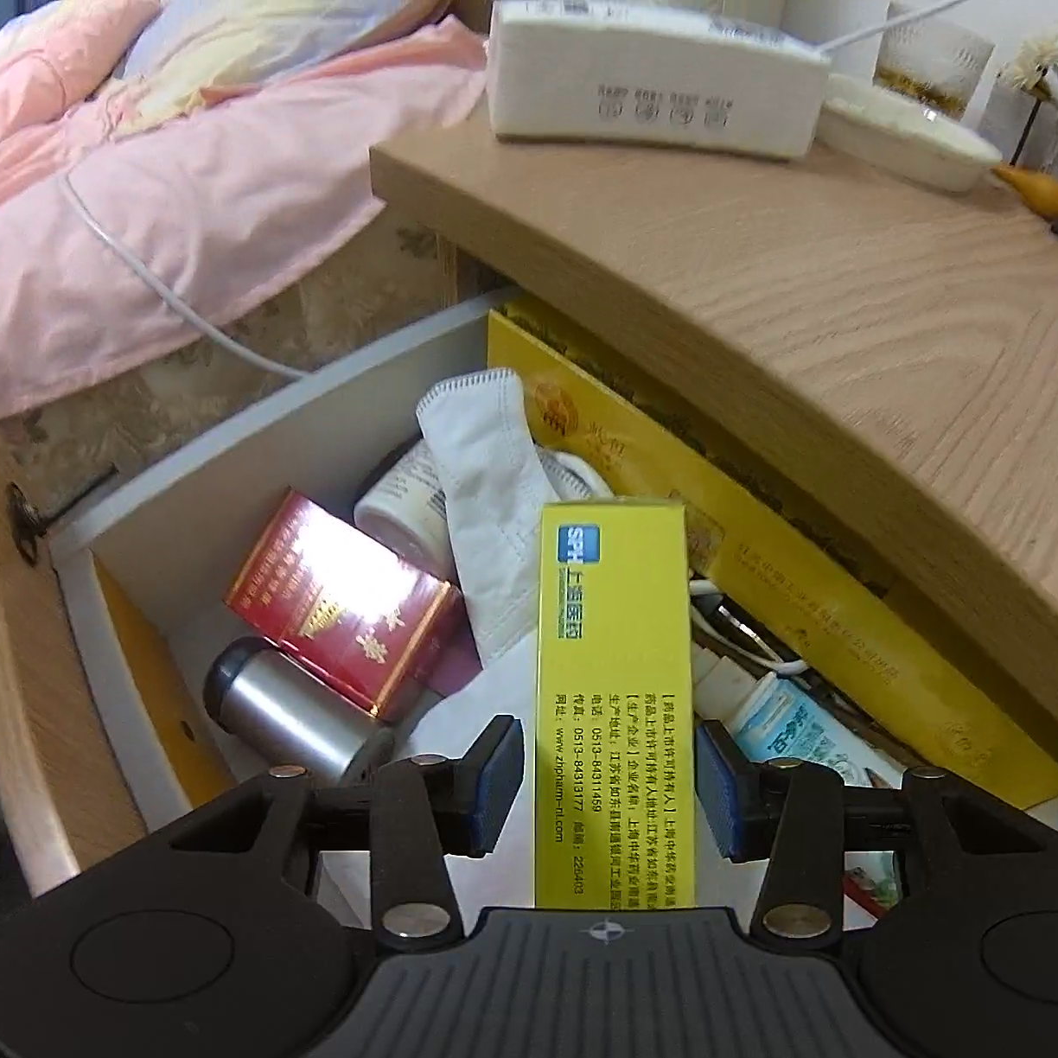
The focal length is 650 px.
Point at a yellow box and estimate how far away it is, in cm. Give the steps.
Pixel: (615, 718)
Edges: (538, 704), (691, 705)
Span in the image = √((691 − 538)² + (705 − 704)²) = 153 px
Actual span ≈ 3.4 cm
Distance = focal length × actual span / span in the image = 650 × 3.4 / 153 = 14.4 cm
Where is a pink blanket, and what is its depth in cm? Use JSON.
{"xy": [240, 195], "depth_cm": 25.9}
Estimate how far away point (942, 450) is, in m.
0.140
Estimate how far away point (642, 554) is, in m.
0.157
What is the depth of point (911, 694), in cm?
20.2
